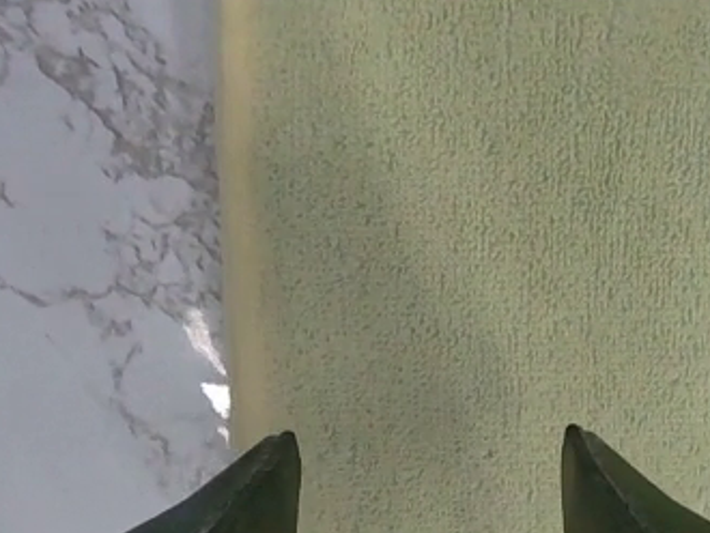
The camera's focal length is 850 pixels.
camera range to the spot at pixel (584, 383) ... 7.1 inches
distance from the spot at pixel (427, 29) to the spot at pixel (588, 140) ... 1.6 inches
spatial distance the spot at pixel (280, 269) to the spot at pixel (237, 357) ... 0.8 inches
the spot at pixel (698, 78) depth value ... 6.9 inches
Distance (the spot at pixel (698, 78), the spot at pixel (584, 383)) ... 2.7 inches
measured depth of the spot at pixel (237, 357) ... 7.1 inches
